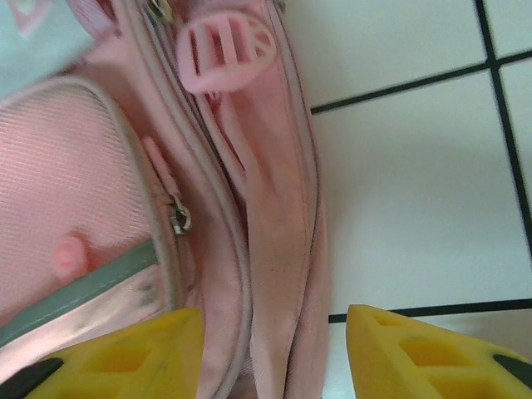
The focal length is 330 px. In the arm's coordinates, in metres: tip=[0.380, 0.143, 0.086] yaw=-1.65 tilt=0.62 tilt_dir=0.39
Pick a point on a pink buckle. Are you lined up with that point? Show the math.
Pink buckle: at (226, 47)
Spot straight below the gripper: (306, 293)
Offset right in the picture ~ -0.025 m
Offset up in the picture ~ 0.099 m
Picture right, in the arm's axes = (cos(yaw), sin(yaw)) = (cos(-1.65), sin(-1.65)) = (-0.079, -0.997)
Picture up, in the arm's axes = (-sin(yaw), cos(yaw)) = (0.997, -0.079)
Move = offset right * picture right + offset up * picture up = -0.025 * (-0.079, -0.997) + 0.099 * (0.997, -0.079) = (0.101, 0.017) m
New position = tip + move = (0.380, 0.143) + (0.101, 0.017) = (0.481, 0.160) m
Distance to move = sqrt(0.101**2 + 0.017**2) = 0.102 m
Lined up (within 0.02 m)? 0.102 >= 0.02, so no
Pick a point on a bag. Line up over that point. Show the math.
Bag: at (161, 186)
Spot straight below the gripper: (306, 293)
Offset right in the picture ~ -0.052 m
Offset up in the picture ~ 0.044 m
Picture right, in the arm's axes = (cos(yaw), sin(yaw)) = (cos(-1.65), sin(-1.65)) = (-0.079, -0.997)
Picture up, in the arm's axes = (-sin(yaw), cos(yaw)) = (0.997, -0.079)
Move = offset right * picture right + offset up * picture up = -0.052 * (-0.079, -0.997) + 0.044 * (0.997, -0.079) = (0.048, 0.048) m
New position = tip + move = (0.380, 0.143) + (0.048, 0.048) = (0.428, 0.191) m
Distance to move = sqrt(0.048**2 + 0.048**2) = 0.068 m
Lined up before the move (within 0.02 m)? 0.068 >= 0.02, so no
